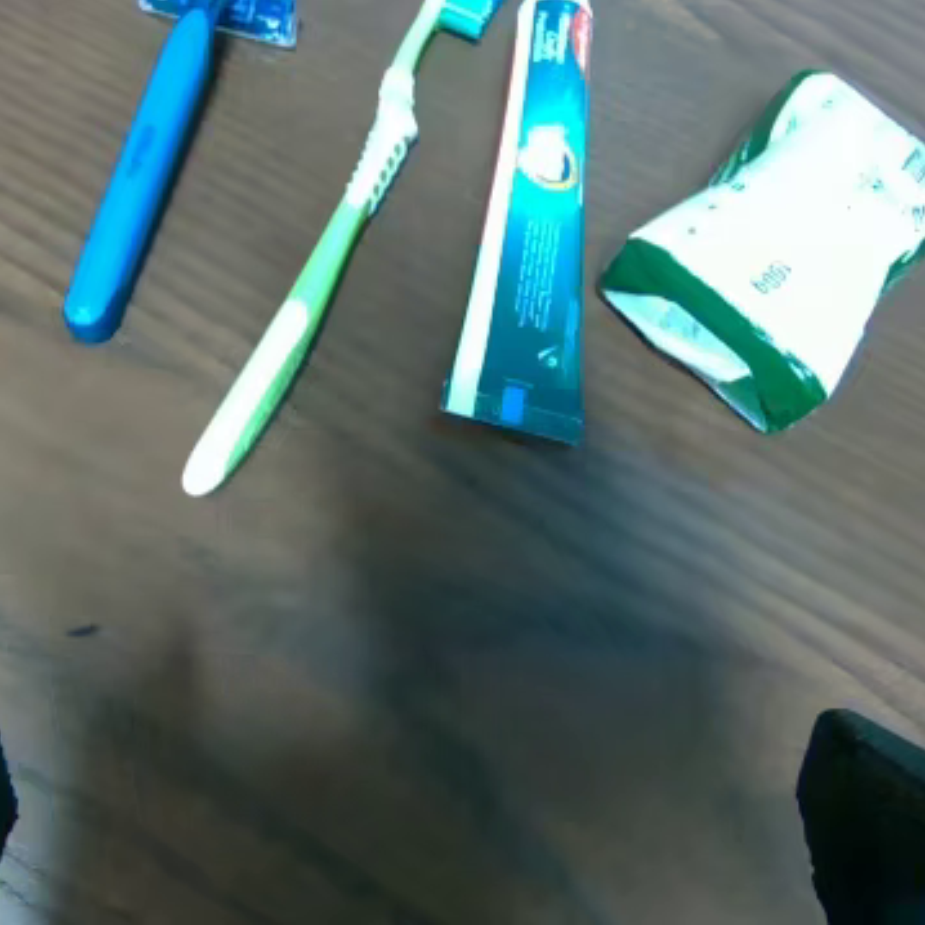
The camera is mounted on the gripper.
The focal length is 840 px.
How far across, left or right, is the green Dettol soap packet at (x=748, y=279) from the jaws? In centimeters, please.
Estimate: 8.1 centimeters to the right.
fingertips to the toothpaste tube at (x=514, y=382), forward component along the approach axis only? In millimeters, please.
109 millimeters in the pointing direction.
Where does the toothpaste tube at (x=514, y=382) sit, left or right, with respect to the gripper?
Right, that's it.
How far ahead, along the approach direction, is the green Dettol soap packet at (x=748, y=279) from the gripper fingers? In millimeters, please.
The green Dettol soap packet at (x=748, y=279): 112 millimeters.
